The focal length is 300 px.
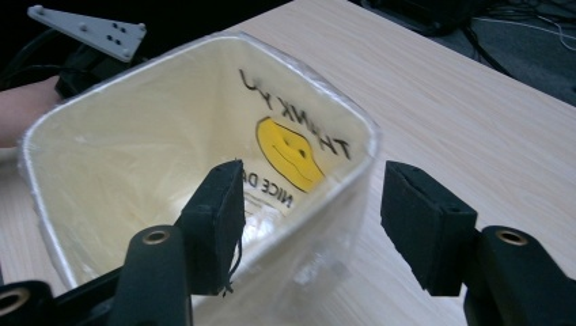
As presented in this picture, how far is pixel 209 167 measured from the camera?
0.296m

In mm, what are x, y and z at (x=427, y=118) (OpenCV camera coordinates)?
(170, -53, 359)

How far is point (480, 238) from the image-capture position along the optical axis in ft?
0.221

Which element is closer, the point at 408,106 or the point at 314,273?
the point at 314,273

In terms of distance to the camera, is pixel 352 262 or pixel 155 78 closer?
pixel 155 78

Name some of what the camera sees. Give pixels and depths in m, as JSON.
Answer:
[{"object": "cream bin", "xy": [204, 156], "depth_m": 0.285}]

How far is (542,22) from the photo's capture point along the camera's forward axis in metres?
1.651

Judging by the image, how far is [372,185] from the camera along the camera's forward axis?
306 mm

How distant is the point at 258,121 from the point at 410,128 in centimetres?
19.5

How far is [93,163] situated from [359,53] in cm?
37.9

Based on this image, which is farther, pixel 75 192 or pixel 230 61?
pixel 230 61

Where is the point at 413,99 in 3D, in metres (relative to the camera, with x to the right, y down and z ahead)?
(0.163, -0.081, 0.380)

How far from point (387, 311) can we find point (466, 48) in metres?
1.724

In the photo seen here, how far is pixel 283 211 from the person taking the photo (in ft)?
0.933

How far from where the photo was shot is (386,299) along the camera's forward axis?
24.1 cm

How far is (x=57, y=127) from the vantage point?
182 mm

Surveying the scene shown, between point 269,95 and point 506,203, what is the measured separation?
25.3cm

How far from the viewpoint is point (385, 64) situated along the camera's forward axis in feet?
1.398
